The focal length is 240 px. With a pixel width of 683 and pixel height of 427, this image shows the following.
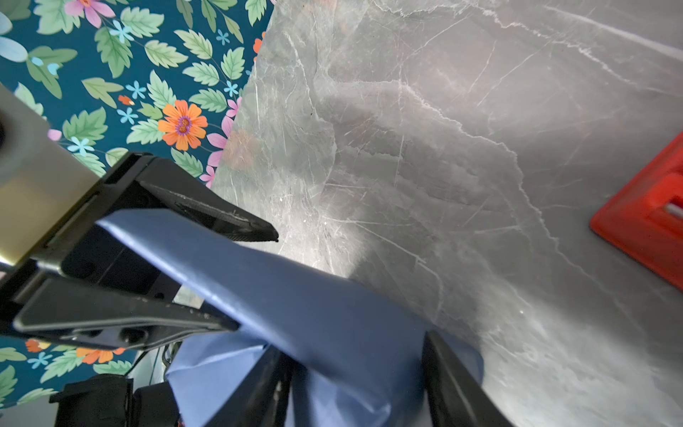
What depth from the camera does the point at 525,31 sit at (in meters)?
0.191

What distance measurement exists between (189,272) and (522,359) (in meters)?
0.188

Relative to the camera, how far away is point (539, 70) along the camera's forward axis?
0.586ft

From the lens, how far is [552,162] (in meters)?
0.161

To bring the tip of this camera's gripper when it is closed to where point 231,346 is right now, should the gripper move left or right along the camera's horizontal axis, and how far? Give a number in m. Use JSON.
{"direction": "left", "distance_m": 0.060}

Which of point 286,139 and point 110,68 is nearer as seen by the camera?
point 286,139

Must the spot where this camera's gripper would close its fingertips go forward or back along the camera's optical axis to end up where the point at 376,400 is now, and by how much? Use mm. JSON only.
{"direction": "back", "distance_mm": 25}

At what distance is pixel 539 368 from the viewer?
14.3cm

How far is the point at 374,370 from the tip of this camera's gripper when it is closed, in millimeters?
19

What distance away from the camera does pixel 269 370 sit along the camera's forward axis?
7.1 centimetres

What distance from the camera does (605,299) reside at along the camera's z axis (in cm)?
13.2

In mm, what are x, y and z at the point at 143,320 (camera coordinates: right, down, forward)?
(-98, 48, 108)

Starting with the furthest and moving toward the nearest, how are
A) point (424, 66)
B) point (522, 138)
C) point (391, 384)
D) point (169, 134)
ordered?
point (169, 134) → point (424, 66) → point (522, 138) → point (391, 384)

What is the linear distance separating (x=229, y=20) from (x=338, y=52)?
40.4 centimetres

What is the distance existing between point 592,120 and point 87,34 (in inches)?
28.99

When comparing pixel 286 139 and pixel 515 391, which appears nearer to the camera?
pixel 515 391

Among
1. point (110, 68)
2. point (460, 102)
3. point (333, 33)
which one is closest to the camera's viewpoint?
point (460, 102)

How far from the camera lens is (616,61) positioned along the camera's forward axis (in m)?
0.151

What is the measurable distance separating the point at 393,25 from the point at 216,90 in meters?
0.494

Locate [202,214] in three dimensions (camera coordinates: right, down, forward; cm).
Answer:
(-10.2, 0.5, 15.5)

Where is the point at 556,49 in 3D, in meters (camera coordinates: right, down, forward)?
(0.145, -0.108, 0.175)

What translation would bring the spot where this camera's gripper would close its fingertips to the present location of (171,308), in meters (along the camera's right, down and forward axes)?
(-0.085, -0.006, 0.015)

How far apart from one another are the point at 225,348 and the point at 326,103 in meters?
0.301

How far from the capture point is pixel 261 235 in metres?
0.150

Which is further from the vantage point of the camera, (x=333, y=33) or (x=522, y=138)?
(x=333, y=33)

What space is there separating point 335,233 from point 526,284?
0.178 metres

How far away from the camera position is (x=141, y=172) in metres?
0.145
